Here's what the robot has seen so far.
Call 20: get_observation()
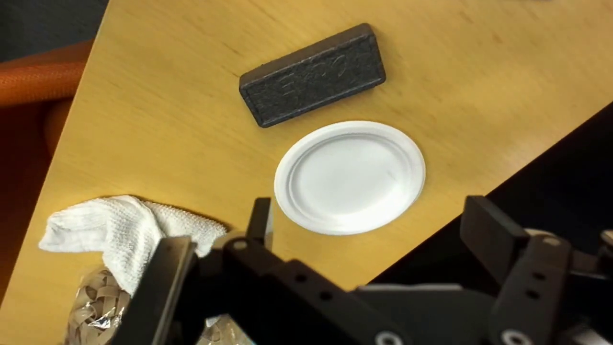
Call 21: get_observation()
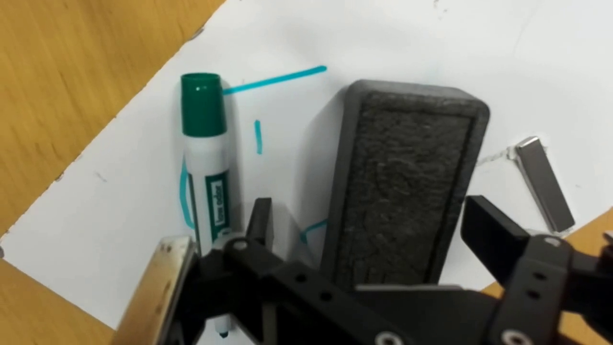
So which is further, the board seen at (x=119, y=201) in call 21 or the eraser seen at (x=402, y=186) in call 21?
the board
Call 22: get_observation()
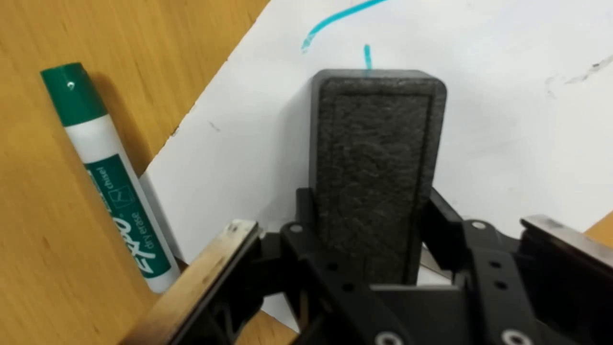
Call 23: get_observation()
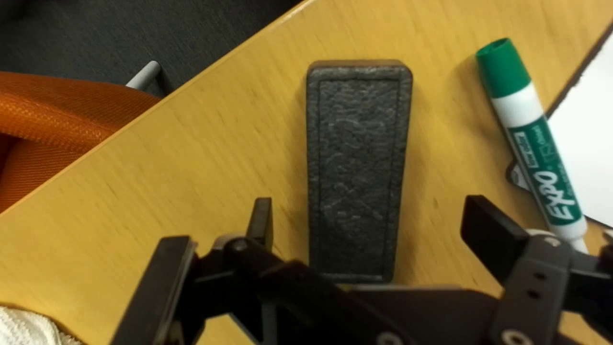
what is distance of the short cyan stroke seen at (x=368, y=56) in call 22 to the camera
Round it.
16 cm
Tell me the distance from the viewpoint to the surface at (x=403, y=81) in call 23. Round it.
17 cm
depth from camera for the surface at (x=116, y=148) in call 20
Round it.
38 cm
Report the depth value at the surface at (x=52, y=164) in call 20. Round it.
39 cm
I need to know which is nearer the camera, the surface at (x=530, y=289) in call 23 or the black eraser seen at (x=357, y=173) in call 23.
the surface at (x=530, y=289) in call 23
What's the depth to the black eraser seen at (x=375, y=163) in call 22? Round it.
15 cm
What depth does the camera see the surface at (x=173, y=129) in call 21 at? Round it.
16 cm
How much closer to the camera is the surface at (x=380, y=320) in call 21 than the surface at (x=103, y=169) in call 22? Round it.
8 cm
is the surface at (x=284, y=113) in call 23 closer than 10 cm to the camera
no
